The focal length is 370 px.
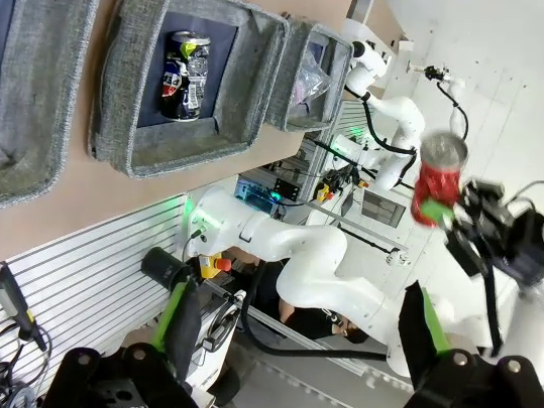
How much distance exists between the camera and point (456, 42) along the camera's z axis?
9.097 ft

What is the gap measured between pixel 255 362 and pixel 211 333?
209.6cm

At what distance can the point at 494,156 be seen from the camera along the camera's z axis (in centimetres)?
283.0

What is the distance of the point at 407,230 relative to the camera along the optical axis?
10.367ft

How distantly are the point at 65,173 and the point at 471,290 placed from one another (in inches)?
136.03

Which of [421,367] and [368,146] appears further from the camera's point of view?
[368,146]

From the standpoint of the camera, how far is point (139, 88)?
0.33m

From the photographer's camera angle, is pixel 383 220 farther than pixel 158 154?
Yes

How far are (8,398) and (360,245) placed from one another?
3217mm

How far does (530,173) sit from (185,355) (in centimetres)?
348.1

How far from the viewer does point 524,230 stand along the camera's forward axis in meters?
0.35

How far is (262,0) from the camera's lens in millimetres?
555

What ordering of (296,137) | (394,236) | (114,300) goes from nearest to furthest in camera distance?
(114,300) < (296,137) < (394,236)

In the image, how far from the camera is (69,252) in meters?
0.62

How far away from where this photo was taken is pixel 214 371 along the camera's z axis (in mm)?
1475

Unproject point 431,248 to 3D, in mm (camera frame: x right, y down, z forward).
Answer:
(1438, 404, 3087)

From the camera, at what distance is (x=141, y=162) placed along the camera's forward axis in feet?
1.43

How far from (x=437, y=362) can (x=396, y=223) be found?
288.6 cm

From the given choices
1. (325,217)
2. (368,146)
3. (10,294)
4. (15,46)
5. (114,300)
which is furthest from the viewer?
(325,217)

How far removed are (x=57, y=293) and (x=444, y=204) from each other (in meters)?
0.69

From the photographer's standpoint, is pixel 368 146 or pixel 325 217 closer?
pixel 368 146

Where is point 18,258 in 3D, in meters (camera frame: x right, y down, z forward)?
(-0.428, 0.092, 0.511)

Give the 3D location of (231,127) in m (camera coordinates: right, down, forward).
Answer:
(-0.068, -0.129, 0.608)
